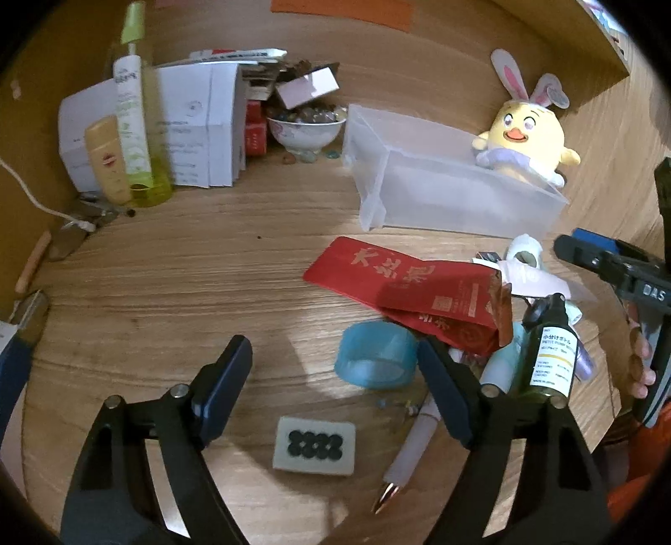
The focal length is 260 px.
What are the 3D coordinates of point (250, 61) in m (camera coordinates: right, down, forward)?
(-0.081, -0.199, 0.174)

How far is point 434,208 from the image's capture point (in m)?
0.212

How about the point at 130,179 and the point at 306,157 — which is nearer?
the point at 130,179

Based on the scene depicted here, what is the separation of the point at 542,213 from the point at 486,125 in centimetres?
28.8

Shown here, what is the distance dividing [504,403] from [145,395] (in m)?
0.164

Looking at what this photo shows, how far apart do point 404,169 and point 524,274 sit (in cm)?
13.3

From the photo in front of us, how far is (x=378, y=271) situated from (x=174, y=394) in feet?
0.444

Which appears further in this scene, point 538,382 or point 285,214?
point 285,214

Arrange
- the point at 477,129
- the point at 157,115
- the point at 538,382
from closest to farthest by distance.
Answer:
the point at 538,382
the point at 157,115
the point at 477,129

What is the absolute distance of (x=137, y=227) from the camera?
18.7 centimetres

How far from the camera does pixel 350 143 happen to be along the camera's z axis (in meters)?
0.278

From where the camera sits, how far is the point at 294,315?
0.153 metres

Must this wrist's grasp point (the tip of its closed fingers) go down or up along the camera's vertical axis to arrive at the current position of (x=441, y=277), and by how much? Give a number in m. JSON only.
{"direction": "up", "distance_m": 0.031}

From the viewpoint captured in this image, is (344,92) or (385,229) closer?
(385,229)

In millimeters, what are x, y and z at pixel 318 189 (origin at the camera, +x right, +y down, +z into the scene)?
(-18, -85, 259)

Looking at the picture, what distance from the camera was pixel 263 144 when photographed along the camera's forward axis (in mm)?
271

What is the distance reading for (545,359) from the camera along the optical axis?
10.2 centimetres

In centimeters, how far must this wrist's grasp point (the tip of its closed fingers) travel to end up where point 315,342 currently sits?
1.7

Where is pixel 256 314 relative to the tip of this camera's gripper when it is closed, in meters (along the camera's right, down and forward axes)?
(-0.047, -0.008, 0.019)

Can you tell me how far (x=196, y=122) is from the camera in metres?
0.187

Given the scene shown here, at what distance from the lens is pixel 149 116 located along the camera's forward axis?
0.158 m

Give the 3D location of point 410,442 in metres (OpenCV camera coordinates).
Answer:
(0.035, 0.079, 0.096)

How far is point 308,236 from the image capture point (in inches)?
8.06

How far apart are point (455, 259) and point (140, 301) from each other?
0.254 metres

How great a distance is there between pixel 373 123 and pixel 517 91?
0.323 meters

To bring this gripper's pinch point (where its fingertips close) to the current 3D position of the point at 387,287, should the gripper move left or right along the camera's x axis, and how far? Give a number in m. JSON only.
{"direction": "right", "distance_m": 0.033}

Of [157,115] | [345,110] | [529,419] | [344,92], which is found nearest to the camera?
[529,419]
